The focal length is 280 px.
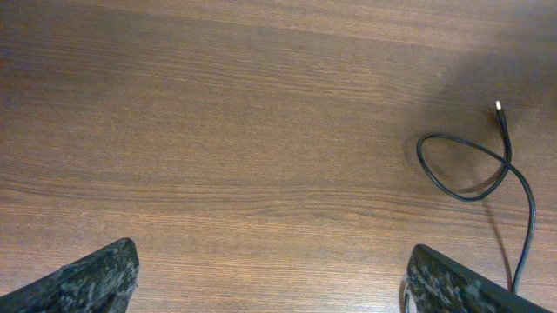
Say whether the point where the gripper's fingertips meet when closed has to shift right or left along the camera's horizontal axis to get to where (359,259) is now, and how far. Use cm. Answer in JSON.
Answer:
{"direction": "right", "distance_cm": 10.1}

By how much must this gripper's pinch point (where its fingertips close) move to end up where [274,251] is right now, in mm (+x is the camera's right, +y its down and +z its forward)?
(-5, 83, 252)

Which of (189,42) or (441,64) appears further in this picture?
(441,64)

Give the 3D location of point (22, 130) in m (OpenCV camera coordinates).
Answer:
(-0.321, -0.033, 0.349)

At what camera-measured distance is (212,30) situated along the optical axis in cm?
41.0

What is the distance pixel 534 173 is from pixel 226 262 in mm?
455

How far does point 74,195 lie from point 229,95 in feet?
0.746

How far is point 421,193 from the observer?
0.384 meters

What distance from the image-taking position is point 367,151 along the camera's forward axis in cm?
39.1

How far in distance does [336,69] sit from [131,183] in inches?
12.59

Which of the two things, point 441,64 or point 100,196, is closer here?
point 100,196

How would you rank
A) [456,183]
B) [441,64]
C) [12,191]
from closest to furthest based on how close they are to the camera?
[12,191] → [456,183] → [441,64]

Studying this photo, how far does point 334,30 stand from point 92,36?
348mm

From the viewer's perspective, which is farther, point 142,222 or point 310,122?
point 310,122

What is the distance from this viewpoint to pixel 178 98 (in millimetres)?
381

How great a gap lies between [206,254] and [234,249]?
0.033 metres

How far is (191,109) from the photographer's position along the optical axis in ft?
1.243

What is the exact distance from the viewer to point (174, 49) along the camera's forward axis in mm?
397

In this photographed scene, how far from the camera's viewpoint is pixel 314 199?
0.367 m

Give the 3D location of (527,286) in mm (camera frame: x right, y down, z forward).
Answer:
(327, 171, 369)

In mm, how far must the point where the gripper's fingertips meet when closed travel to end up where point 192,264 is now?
275

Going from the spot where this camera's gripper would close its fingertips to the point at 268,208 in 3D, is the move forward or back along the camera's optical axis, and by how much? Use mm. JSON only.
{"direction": "forward", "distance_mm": 263}

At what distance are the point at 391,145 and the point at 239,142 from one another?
211 millimetres

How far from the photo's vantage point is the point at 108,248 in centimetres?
8.1

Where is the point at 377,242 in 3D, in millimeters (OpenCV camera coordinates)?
(126, 110, 362)

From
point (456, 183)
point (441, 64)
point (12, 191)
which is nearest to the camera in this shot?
point (12, 191)

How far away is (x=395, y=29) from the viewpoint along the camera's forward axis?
0.444m
